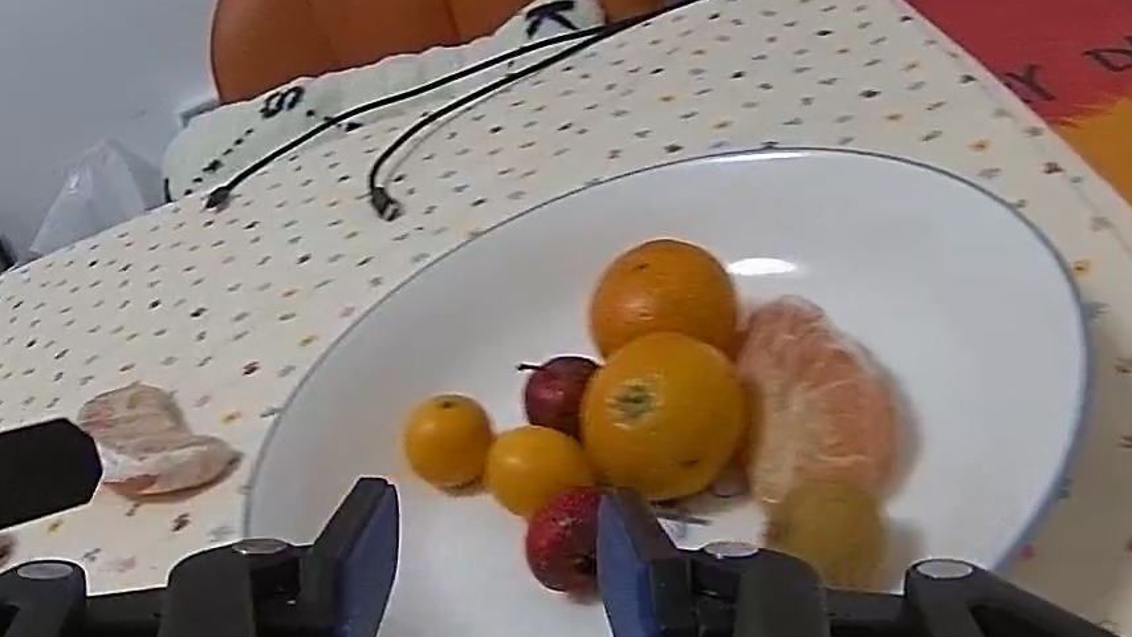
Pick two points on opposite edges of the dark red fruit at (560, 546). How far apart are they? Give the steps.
Real size ~ 2.2 cm
Edge pixels: (559, 591), (562, 492)
Size in pixels = sqrt((562 - 559)**2 + (591 - 492)**2) = 99 px
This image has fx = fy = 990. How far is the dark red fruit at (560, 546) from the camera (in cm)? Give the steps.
Depth = focal length * real size / size in pixels = 990 * 2.2 / 99 = 22.0 cm
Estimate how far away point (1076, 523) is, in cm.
18.4
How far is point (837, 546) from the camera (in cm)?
18.1
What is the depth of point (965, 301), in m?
0.227
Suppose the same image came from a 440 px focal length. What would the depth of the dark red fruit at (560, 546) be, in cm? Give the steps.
Depth = focal length * real size / size in pixels = 440 * 2.2 / 99 = 9.8 cm
